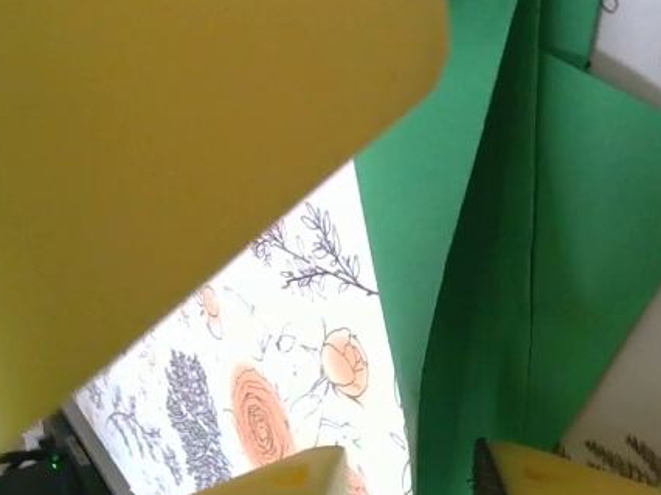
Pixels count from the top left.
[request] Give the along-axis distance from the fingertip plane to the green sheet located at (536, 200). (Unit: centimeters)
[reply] 0.8 centimeters.
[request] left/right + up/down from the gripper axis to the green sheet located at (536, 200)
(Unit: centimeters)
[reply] 1.6 centimeters to the right, 4.1 centimeters up.
